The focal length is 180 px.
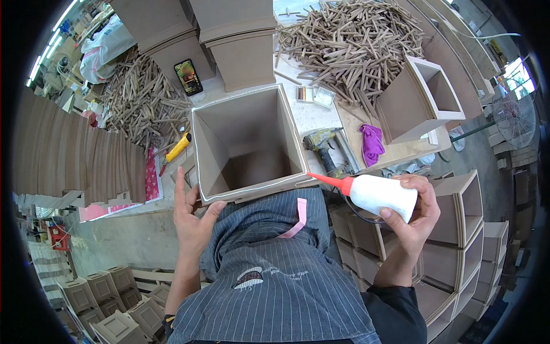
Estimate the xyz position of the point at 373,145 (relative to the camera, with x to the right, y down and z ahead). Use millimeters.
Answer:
(331, -82, 582)

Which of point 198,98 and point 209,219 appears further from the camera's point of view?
point 198,98

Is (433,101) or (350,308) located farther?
(433,101)

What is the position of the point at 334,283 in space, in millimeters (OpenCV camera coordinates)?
(84, 185, 230)

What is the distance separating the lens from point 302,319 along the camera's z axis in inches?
6.34

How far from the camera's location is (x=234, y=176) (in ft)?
1.89

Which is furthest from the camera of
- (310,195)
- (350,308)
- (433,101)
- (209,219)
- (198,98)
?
(198,98)

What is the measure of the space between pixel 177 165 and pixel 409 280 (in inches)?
30.69

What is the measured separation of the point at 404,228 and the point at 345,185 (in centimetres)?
11.3

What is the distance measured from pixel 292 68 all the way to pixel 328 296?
2.539ft

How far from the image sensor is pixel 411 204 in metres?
0.19

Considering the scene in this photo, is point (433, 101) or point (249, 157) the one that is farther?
point (249, 157)

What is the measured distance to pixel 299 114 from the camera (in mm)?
633

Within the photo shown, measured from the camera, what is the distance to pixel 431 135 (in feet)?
2.06

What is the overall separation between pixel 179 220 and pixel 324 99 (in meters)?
0.62

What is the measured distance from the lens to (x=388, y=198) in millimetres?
203

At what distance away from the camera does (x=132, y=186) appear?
0.46 metres

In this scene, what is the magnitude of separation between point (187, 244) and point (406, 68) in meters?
0.73

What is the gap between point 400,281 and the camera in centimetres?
24.5

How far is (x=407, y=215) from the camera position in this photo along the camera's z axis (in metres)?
0.19

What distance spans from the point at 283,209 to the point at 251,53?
1.651ft

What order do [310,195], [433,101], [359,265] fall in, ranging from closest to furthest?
[433,101] → [310,195] → [359,265]

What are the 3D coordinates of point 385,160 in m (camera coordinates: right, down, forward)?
(0.395, -0.026, 0.598)
